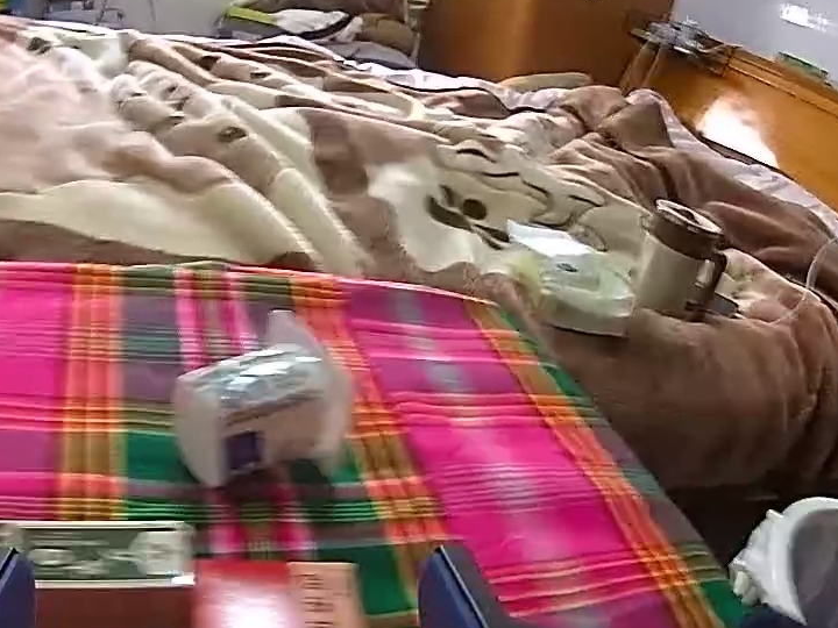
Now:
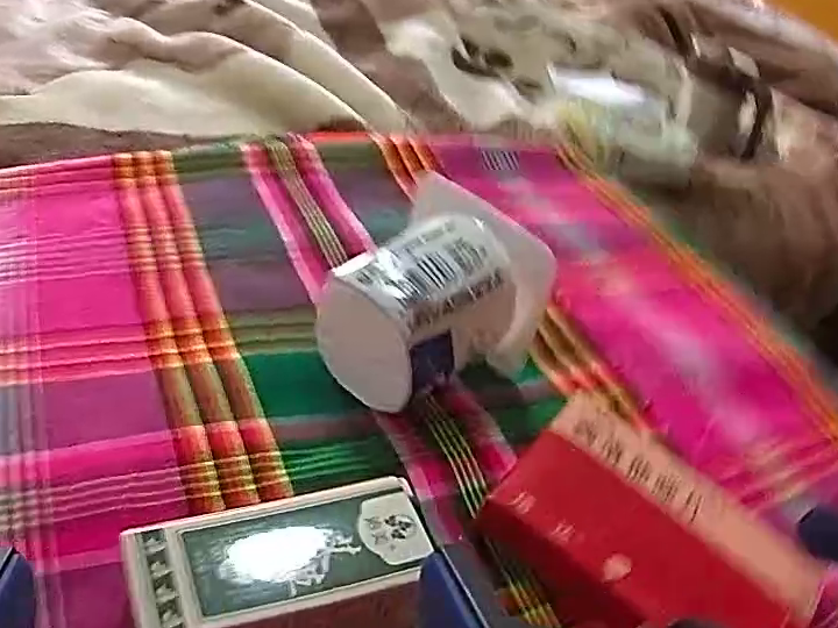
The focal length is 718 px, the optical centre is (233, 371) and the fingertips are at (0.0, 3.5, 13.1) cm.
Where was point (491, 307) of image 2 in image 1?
[303, 418]
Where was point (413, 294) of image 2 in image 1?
[235, 399]
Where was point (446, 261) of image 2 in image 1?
[268, 377]
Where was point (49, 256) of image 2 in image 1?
[4, 336]
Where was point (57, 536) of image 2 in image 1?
out of view
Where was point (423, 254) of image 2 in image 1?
[255, 370]
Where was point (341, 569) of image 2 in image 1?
[114, 569]
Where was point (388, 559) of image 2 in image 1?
[147, 569]
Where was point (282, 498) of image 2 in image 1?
[93, 520]
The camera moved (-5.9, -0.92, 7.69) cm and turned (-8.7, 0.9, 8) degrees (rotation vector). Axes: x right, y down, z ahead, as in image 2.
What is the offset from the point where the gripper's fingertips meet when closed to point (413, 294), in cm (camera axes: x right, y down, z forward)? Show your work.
In image 1: (235, 399)
Lens distortion: small
Corrected for the turn = (235, 399) rotated by (8.7, -0.9, -8) degrees = (220, 290)
Shift in x = 220 − 413 = -193 px
Pixels from centre = 220 − 233 = -13 px
Depth = (focal length × move right − pixels from centre × move ahead) ÷ shift = (718 × (-5.9) − (-13) × 7.69) ÷ (-193) = (-4236.2 − (-99.97)) ÷ (-193) = -4136.23 ÷ (-193) = 21.4 cm
Right of the camera ≈ 5.6 cm
Down from the camera ≈ -2.4 cm
Offset = (right, down, depth) − fingertips = (5.6, -2.4, 21.4) − (0.0, 3.5, 13.1) = (5.6, -5.9, 8.3) cm
If I closed now, would that point be between the fingertips? no
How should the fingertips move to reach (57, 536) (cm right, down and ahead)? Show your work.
In image 1: out of view, so can't triangulate
Depth ≈ 18.9 cm
Right of the camera ≈ -4.8 cm
Down from the camera ≈ 4.5 cm
Offset = (right, down, depth) − fingertips = (-4.8, 4.5, 18.9) − (0.0, 3.5, 13.1) = (-4.8, 1.0, 5.8) cm
If I closed now, would that point be between the fingertips? no
